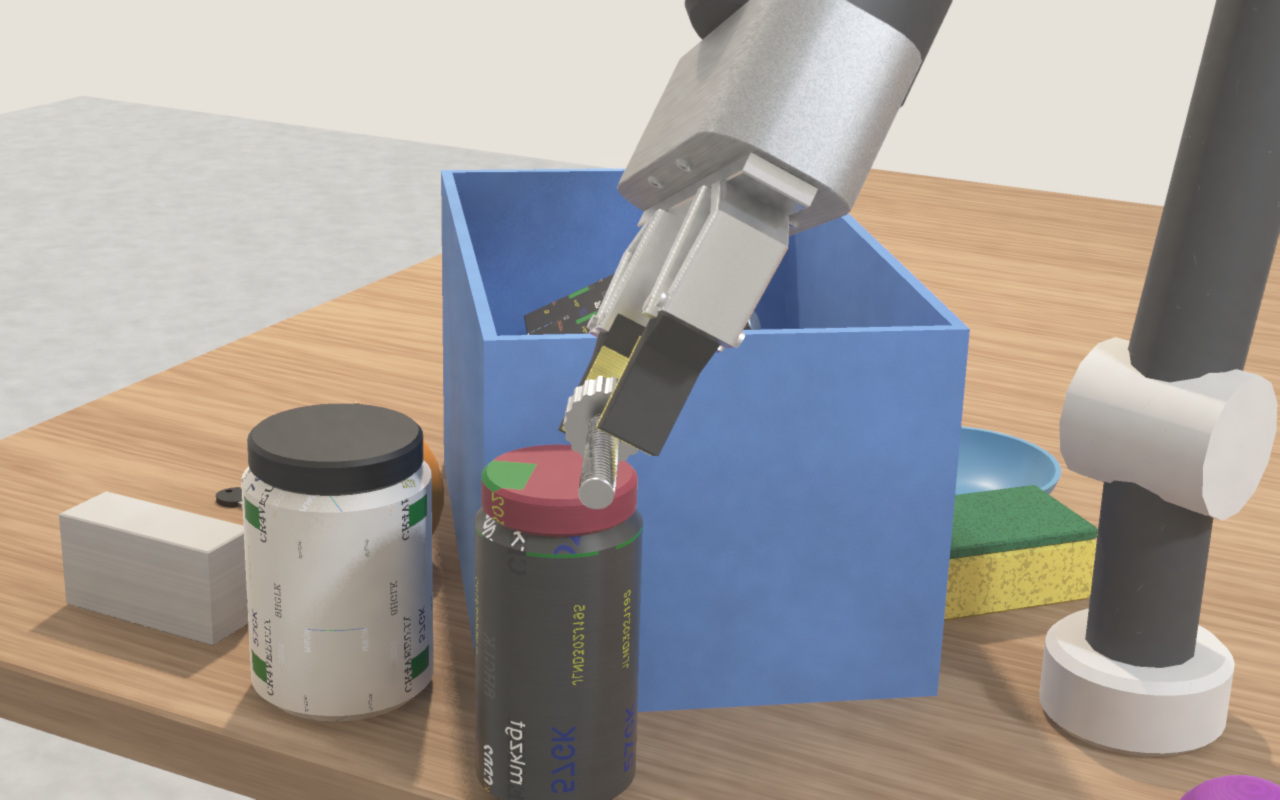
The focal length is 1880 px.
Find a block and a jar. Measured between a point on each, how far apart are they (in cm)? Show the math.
Block: pixel (155, 566), depth ≈ 86.1 cm
Jar: pixel (555, 630), depth ≈ 70.0 cm
Gap across the image ≈ 19.0 cm
Depth gap = 86.1 - 70.0 = 16.1 cm
Distance = √(gap across the image² + depth gap²) = √(19.0² + 16.1²) = 24.9 cm
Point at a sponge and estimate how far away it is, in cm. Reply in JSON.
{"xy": [1016, 553], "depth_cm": 90.3}
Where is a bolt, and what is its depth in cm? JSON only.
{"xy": [594, 442], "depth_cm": 52.3}
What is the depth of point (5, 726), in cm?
259.9
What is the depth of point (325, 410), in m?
0.81
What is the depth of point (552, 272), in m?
1.05
